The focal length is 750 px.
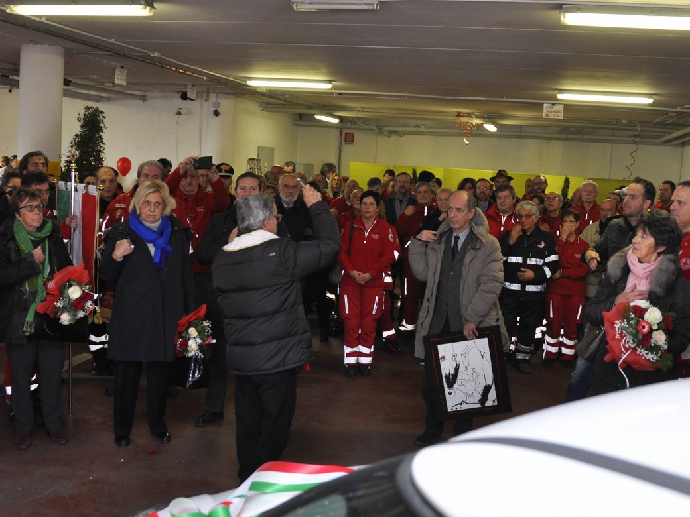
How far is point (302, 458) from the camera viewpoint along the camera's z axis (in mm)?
5179

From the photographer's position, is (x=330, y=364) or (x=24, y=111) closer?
(x=330, y=364)

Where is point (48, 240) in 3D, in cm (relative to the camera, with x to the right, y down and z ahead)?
(-202, -12, 530)

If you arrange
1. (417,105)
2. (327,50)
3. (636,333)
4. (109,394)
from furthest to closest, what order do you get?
(417,105) > (327,50) > (109,394) > (636,333)

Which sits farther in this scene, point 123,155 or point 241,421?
point 123,155

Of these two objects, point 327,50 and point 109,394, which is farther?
point 327,50

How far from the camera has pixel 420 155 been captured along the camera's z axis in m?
23.3

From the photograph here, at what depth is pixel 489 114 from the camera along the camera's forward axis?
59.7ft

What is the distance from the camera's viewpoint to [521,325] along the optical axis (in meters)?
8.18

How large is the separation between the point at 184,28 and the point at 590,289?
230 inches

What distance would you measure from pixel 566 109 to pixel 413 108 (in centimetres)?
394

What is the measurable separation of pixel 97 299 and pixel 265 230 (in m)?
2.87

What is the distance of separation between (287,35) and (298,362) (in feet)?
20.3

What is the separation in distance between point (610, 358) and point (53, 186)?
4.55m

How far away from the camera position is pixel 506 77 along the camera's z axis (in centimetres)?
1154

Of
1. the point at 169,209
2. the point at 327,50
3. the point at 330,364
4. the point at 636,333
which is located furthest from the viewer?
the point at 327,50

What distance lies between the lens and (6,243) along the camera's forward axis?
5071 mm

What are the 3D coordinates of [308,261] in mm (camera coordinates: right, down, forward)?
(-195, 17, 4160)

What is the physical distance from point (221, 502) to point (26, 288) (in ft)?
10.2

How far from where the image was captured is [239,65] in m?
12.6

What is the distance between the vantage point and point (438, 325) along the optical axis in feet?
18.0

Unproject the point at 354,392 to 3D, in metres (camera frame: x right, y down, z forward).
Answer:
(0.09, 1.23, 6.89)

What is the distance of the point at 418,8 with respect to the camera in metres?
7.33
